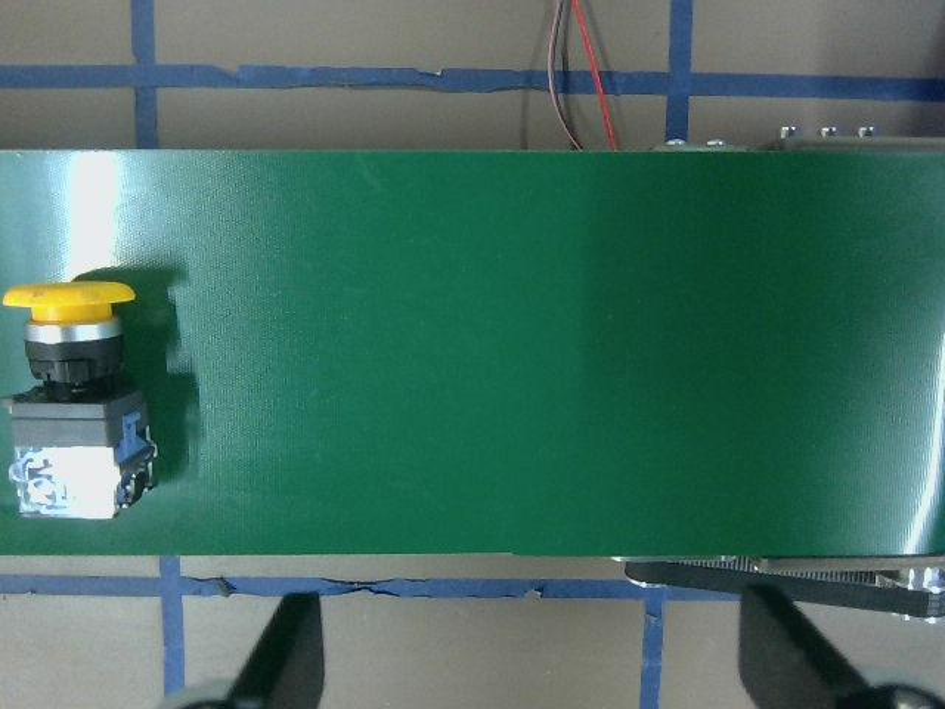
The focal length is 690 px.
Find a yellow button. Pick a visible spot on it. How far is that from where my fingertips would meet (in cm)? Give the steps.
Where the fingertips would meet: pixel (526, 601), depth ≈ 16.0 cm
Yellow button: pixel (73, 399), depth ≈ 23.1 cm
Ahead = object depth − fingertip depth = 23.1 − 16.0 = 7.1 cm
Right of the fingertips ≈ -14.8 cm
Down from the fingertips ≈ -4.2 cm
Total distance = √(ahead² + right² + down²) = √(7.1² + (-14.8)² + (-4.2)²) = 16.9 cm
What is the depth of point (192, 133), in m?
0.305
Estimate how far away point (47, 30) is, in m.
0.299
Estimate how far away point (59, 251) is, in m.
0.247
